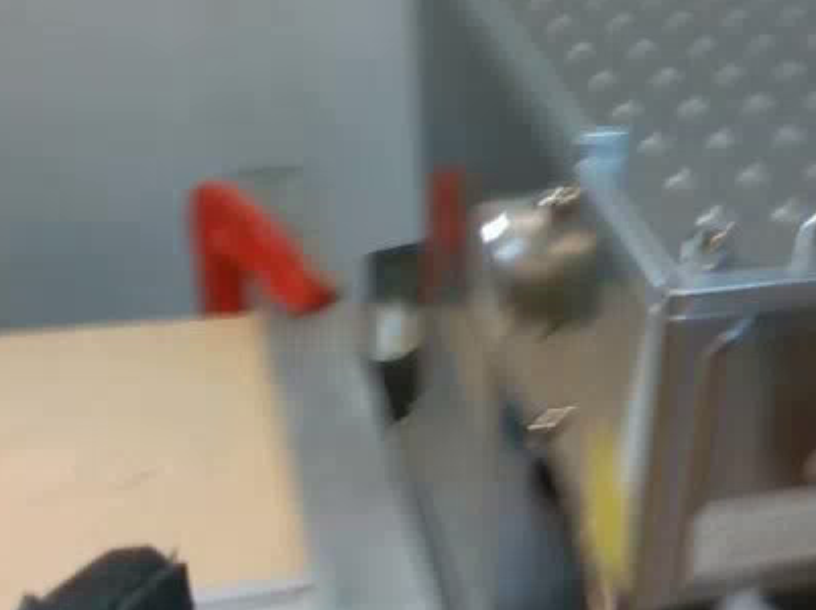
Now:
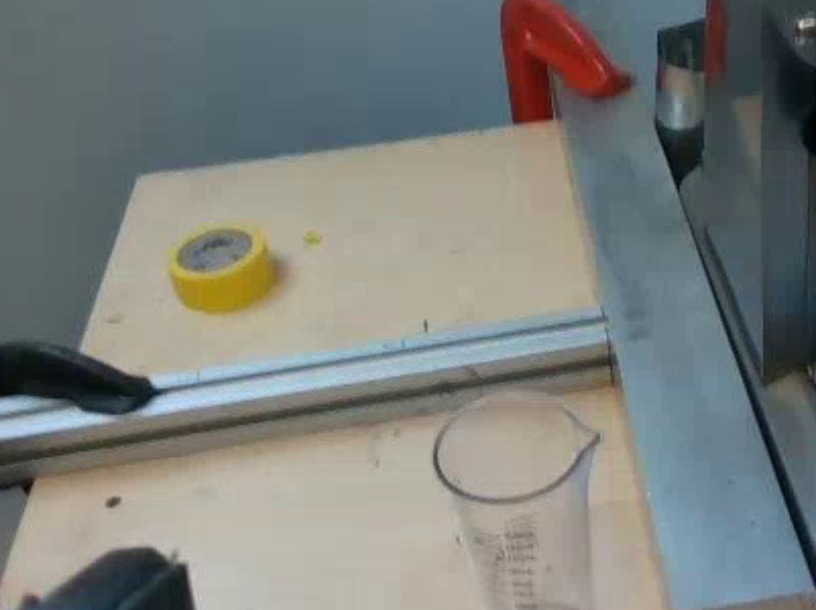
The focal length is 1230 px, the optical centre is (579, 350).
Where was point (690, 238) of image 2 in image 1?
[404, 502]
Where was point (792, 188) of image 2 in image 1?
[520, 516]
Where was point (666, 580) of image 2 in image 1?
out of view
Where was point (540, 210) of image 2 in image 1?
[235, 430]
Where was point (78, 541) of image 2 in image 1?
out of view
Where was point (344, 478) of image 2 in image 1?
out of view
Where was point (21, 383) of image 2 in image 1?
out of view
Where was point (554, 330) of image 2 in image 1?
[245, 607]
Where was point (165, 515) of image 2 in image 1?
out of view
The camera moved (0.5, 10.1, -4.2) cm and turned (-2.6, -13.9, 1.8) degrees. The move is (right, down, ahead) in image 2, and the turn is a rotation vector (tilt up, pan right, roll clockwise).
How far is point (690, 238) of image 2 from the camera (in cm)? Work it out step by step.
Match in image 1: (404, 502)
Lens distortion: small
Corrected for the turn = (404, 502) rotated by (2.6, 13.9, -1.8) degrees = (708, 445)
Shift in y = 445 − 238 = 207 px
Pixels from centre = 445 − 350 = 95 px
Depth = (focal length × move down − pixels from centre × move ahead) ÷ shift = (1230 × 10.1 − 95 × (-4.2)) ÷ 207 = (12423 − (-399)) ÷ 207 = 12822 ÷ 207 = 61.9 cm
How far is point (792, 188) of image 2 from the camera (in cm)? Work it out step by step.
Match in image 1: (520, 516)
Lens distortion: small
Corrected for the turn = (520, 516) rotated by (2.6, 13.9, -1.8) degrees = (826, 459)
Shift in y = 459 − 188 = 271 px
Pixels from centre = 459 − 350 = 109 px
Depth = (focal length × move down − pixels from centre × move ahead) ÷ shift = (1230 × 10.1 − 109 × (-4.2)) ÷ 271 = (12423 − (-457.8)) ÷ 271 = 12880.8 ÷ 271 = 47.5 cm
